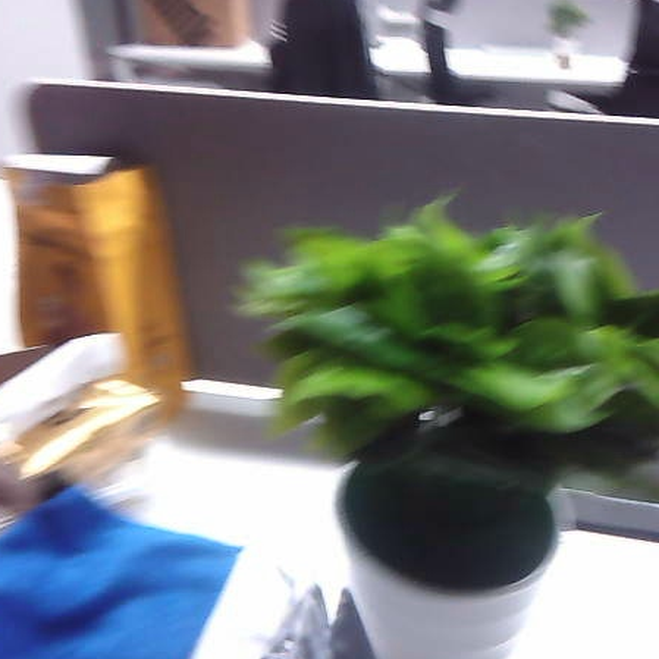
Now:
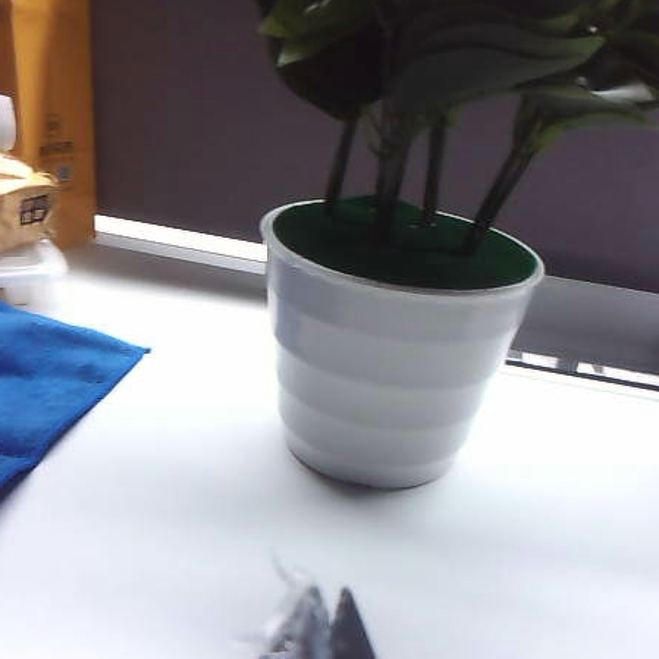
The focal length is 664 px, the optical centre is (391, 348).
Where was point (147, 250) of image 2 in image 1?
[235, 407]
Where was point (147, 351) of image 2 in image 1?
[242, 549]
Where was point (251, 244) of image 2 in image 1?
hidden
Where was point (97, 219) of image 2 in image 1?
[190, 383]
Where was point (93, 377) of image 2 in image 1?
[205, 588]
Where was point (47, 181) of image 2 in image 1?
[151, 397]
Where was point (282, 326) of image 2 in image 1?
[349, 589]
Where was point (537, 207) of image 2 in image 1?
hidden
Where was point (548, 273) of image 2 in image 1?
hidden
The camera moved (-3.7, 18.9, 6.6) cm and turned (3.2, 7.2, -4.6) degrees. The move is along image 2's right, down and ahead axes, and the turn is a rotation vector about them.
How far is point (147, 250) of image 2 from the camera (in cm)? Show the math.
In image 1: (235, 407)
Lens distortion: small
With the camera's turn undone = (235, 407) rotated by (-3.2, -7.2, 4.6) degrees = (137, 431)
Parallax in y = 431 - 250 = 181 px
Pixels from centre = 431 - 348 = 83 px
Depth = (focal length * move down - pixels from centre * move ahead) / parallax = (664 * 18.9 - 83 * 6.6) / 181 = (12549.6 - 547.8) / 181 = 12001.8 / 181 = 66.3 cm
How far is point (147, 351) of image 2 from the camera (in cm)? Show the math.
In image 1: (242, 549)
Lens distortion: small
With the camera's turn undone = (242, 549) rotated by (-3.2, -7.2, 4.6) degrees = (129, 582)
Parallax in y = 582 - 351 = 231 px
Pixels from centre = 582 - 348 = 234 px
Depth = (focal length * move down - pixels from centre * move ahead) / parallax = (664 * 18.9 - 234 * 6.6) / 231 = (12549.6 - 1544.4) / 231 = 11005.2 / 231 = 47.6 cm
